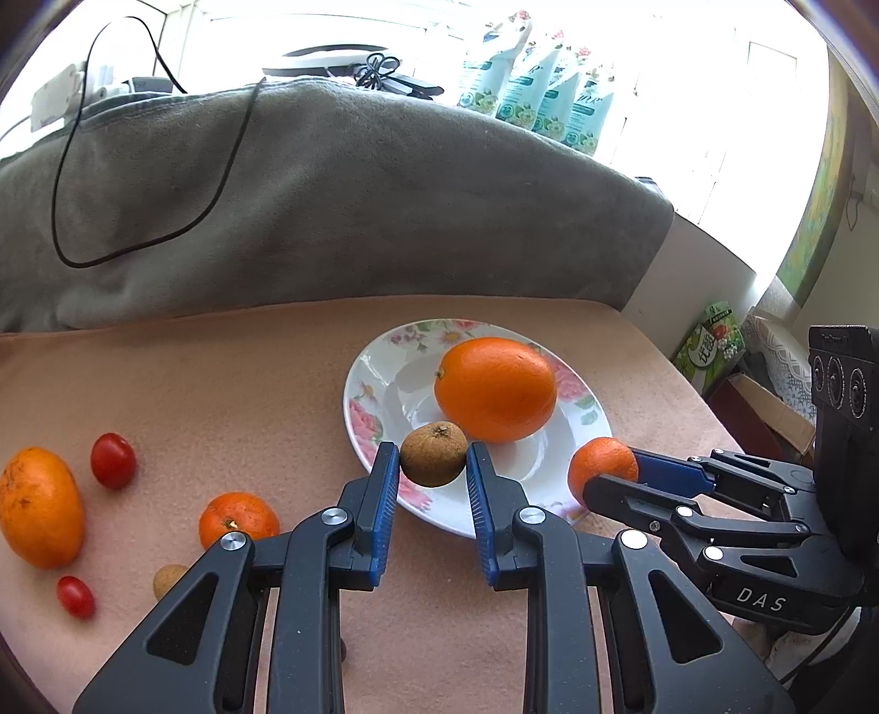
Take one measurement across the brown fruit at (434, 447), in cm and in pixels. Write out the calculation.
True size ≈ 2.4 cm
Edge pixels: (434, 422), (434, 487)
Size in pixels = 487 - 422 = 65 px
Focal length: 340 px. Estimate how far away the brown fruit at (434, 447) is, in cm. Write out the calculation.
Distance = focal length × true size / size in pixels = 340 × 2.4 / 65 = 12.6 cm
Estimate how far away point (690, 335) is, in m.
0.610
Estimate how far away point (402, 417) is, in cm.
21.0
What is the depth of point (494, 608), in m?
0.137
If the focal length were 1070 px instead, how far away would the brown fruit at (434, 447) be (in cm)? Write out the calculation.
Distance = focal length × true size / size in pixels = 1070 × 2.4 / 65 = 39.5 cm
